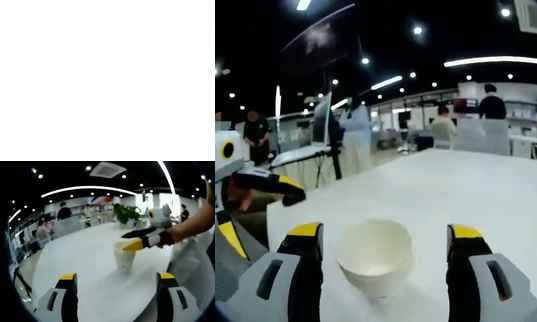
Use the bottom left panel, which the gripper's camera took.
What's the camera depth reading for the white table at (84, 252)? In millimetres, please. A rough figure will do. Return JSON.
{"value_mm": 433}
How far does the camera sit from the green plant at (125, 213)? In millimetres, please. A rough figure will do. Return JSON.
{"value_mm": 727}
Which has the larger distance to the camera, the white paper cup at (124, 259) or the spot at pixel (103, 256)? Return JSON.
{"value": "spot at pixel (103, 256)"}
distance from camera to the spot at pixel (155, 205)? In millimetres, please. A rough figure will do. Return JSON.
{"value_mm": 4092}
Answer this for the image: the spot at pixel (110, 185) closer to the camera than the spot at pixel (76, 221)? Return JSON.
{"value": false}
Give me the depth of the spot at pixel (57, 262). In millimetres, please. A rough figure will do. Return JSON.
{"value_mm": 332}
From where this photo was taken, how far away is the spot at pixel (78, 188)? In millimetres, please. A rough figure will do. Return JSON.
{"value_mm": 2481}
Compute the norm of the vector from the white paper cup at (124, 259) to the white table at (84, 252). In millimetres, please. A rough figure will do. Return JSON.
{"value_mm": 315}
